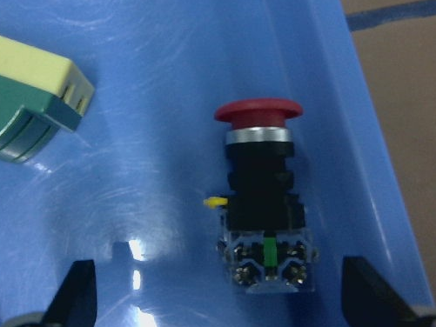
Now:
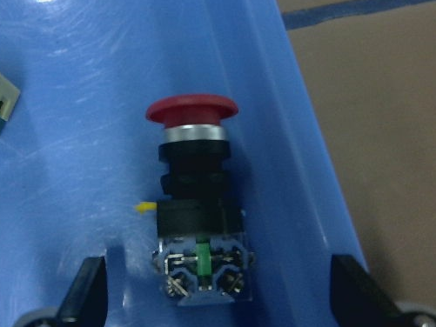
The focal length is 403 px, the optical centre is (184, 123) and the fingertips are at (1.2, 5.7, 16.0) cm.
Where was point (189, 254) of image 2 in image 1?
[257, 246]
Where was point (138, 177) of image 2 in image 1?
[203, 172]
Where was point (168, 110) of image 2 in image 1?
[237, 113]
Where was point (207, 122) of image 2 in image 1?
[273, 124]
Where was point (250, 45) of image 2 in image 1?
[314, 50]
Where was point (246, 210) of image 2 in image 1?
[308, 205]
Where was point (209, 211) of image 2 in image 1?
[275, 208]
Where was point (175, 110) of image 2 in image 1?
[243, 113]
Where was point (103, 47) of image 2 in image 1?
[170, 47]
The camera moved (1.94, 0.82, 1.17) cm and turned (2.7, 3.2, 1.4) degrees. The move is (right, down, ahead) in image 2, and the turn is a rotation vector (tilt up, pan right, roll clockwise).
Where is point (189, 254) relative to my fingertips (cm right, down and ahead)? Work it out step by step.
Same point in image 1: (257, 246)
Lens distortion: small
With the camera's turn undone = (257, 246) rotated by (-2.7, -3.2, -1.4) degrees = (238, 264)
Parallax in x = 238 - 189 = 49 px
Pixels from centre = 238 - 184 = 54 px
Depth = (focal length · move right - pixels from centre · move ahead) / parallax = (403 · 1.94 - 54 · 1.17) / 49 = (781.82 - 63.18) / 49 = 718.64 / 49 = 14.7 cm
Right of the camera = (x - centre x) · depth / focal length = (189 - 184) · 14.7 / 403 = 0.2 cm
Down from the camera = (y - centre y) · depth / focal length = (254 - 123) · 14.7 / 403 = 4.8 cm
Offset = (right, down, depth) - fingertips = (0.2, 4.8, 14.7) - (1.2, 5.7, 16.0) = (-1.0, -0.9, -1.3) cm
Between the fingers? maybe
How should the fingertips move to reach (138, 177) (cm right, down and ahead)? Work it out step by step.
Same point in image 1: (203, 172)
Lens distortion: small
With the camera's turn undone = (203, 172) rotated by (-2.7, -3.2, -1.4) degrees = (182, 191)
Parallax in x = 182 - 138 = 44 px
Pixels from centre = 182 - 184 = -2 px
Depth = (focal length · move right - pixels from centre · move ahead) / parallax = (403 · 1.94 - (-2) · 1.17) / 44 = (781.82 - (-2.34)) / 44 = 784.16 / 44 = 17.8 cm
Right of the camera = (x - centre x) · depth / focal length = (138 - 184) · 17.8 / 403 = -2.0 cm
Down from the camera = (y - centre y) · depth / focal length = (177 - 123) · 17.8 / 403 = 2.4 cm
Offset = (right, down, depth) - fingertips = (-2.0, 2.4, 17.8) - (1.2, 5.7, 16.0) = (-3.2, -3.3, 1.8) cm
Between the fingers? no
